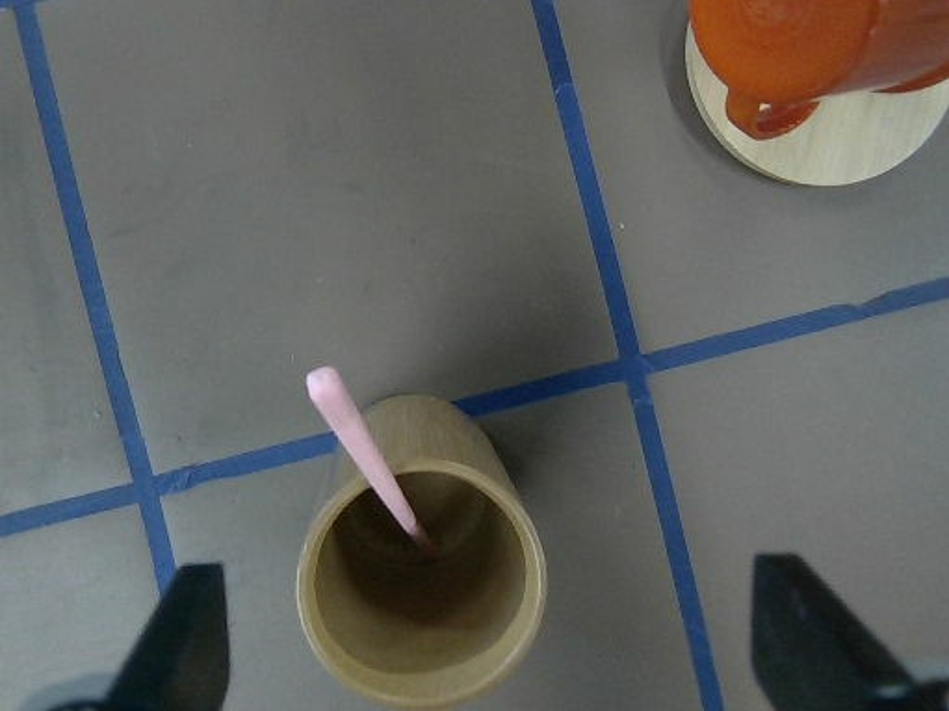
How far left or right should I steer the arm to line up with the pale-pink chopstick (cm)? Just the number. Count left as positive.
+3.3
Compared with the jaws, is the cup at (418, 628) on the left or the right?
left
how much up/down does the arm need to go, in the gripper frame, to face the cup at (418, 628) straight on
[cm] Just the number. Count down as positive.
+9.8
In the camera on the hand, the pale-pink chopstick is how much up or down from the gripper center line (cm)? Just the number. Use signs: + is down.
-2.5
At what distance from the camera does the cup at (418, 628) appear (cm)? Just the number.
32.7
